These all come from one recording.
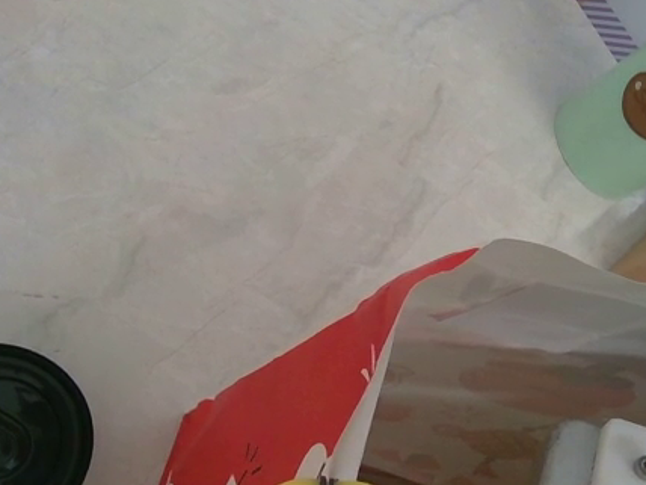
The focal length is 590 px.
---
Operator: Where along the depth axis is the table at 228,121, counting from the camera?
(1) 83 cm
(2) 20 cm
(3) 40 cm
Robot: 3
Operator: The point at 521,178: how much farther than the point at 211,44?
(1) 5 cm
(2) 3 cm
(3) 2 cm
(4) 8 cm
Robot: 4
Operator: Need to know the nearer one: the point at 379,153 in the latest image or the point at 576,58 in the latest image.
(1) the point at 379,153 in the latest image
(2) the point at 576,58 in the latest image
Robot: 1
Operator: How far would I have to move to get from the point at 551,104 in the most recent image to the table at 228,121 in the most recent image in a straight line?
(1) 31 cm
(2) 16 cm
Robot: 1
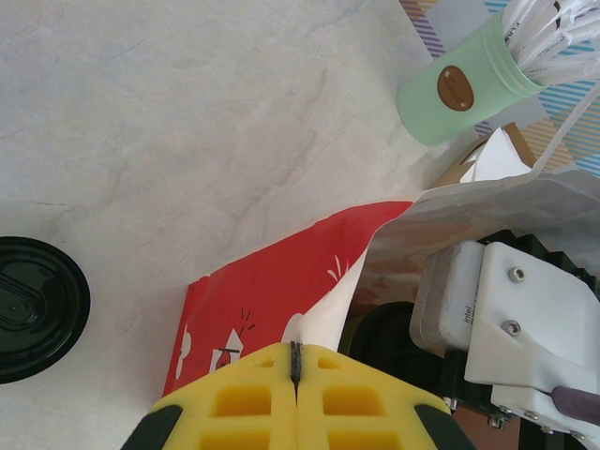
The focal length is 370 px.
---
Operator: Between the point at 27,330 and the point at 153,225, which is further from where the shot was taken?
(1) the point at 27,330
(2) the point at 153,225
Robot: 2
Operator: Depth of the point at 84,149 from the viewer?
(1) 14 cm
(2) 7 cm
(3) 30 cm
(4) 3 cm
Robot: 3
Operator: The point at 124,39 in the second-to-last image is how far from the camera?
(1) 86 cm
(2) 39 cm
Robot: 2
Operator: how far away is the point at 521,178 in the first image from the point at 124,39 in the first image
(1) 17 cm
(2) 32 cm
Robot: 2
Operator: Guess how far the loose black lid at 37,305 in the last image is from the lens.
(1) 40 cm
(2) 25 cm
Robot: 2
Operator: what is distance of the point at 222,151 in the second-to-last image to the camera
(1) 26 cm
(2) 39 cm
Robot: 2
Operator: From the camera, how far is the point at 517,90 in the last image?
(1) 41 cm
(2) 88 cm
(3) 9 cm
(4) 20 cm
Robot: 1
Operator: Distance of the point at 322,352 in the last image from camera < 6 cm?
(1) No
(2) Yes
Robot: 1
